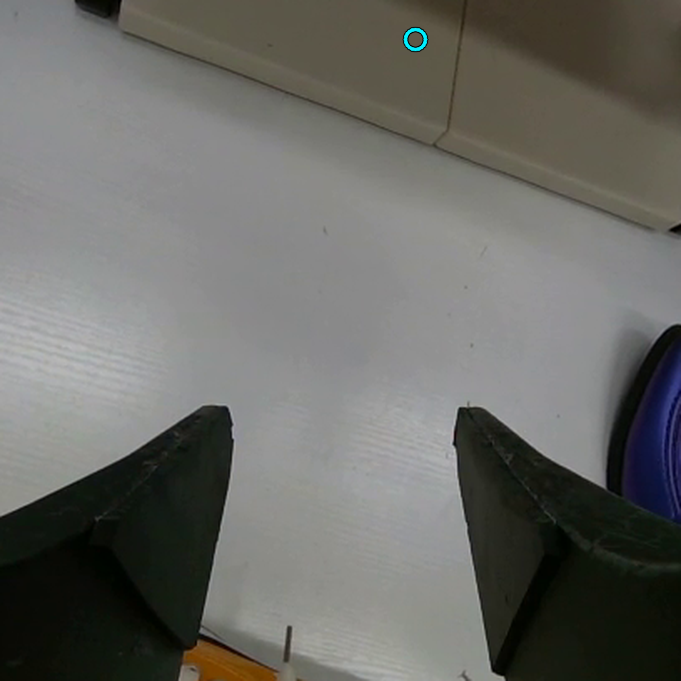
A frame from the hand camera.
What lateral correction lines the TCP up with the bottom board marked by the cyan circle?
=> Right 4.0 cm.
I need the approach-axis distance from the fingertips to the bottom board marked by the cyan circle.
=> 38.6 cm.
